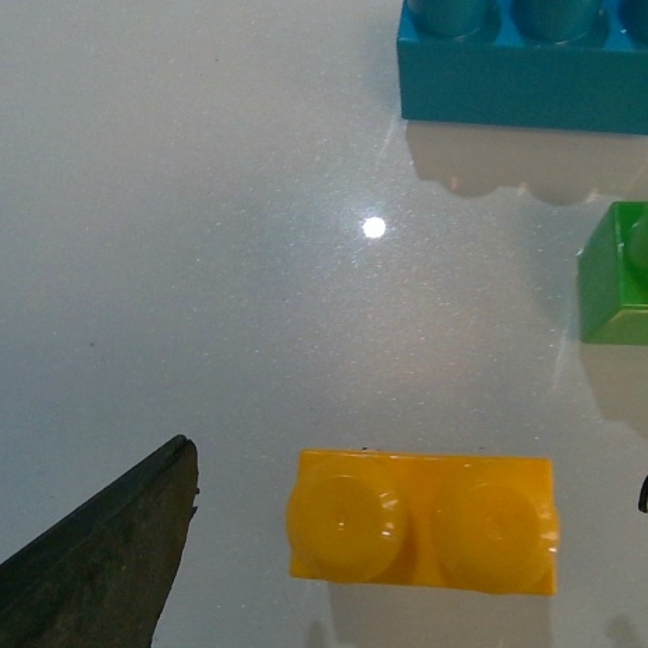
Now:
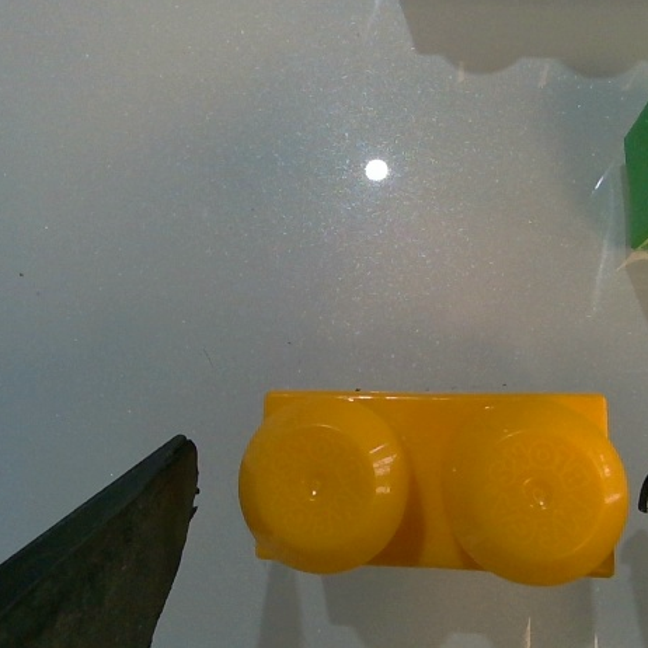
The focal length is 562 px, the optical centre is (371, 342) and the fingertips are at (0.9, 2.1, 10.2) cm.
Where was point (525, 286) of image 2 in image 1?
[499, 368]
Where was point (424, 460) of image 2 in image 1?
[418, 503]
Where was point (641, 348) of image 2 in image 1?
[591, 421]
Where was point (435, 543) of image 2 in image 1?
[424, 564]
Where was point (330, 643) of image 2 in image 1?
out of view
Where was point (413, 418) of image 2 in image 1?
[410, 472]
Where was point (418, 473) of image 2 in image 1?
[413, 513]
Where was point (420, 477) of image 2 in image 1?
[414, 516]
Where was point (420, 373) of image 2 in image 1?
[415, 436]
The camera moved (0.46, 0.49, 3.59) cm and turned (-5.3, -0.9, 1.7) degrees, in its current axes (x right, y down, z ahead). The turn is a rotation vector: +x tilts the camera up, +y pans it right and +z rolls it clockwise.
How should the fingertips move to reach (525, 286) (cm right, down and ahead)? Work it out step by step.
In image 1: (499, 368)
Lens distortion: small
Without the rotation = (499, 368) rotated by (5.3, 0.9, -1.7) degrees = (508, 312)
Shift in y = 312 − 286 = 26 px
Pixels from centre = 312 − 342 = -30 px
Depth = (focal length × move down − pixels from centre × move ahead) / shift = (562 × 0.49 − (-30) × 3.59) / 26 = (275.38 − (-107.7)) / 26 = 383.08 / 26 = 14.7 cm
Right of the camera = (x − centre x) × depth / focal length = (525 − 371) × 14.7 / 562 = 4.0 cm
Down from the camera = (y − centre y) × depth / focal length = (286 − 342) × 14.7 / 562 = -1.5 cm
From the fingertips = (right, down, depth) − fingertips = (4.0, -1.5, 14.7) − (0.9, 2.1, 10.2) = (3.1, -3.6, 4.5) cm
Between the fingers? no
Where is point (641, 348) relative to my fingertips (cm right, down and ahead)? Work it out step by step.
In image 1: (591, 421)
Lens distortion: small
Without the rotation = (591, 421) rotated by (5.3, 0.9, -1.7) degrees = (601, 362)
Shift in x = 601 − 641 = -40 px
Pixels from centre = 601 − 371 = 230 px
Depth = (focal length × move right − pixels from centre × move ahead) / shift = (562 × 0.46 − 230 × 3.59) / (-40) = (258.52 − 825.7) / (-40) = -567.18 / (-40) = 14.2 cm
Right of the camera = (x − centre x) × depth / focal length = (641 − 371) × 14.2 / 562 = 6.8 cm
Down from the camera = (y − centre y) × depth / focal length = (348 − 342) × 14.2 / 562 = 0.2 cm
From the fingertips = (right, down, depth) − fingertips = (6.8, 0.2, 14.2) − (0.9, 2.1, 10.2) = (5.9, -1.9, 4.0) cm
Between the fingers? no
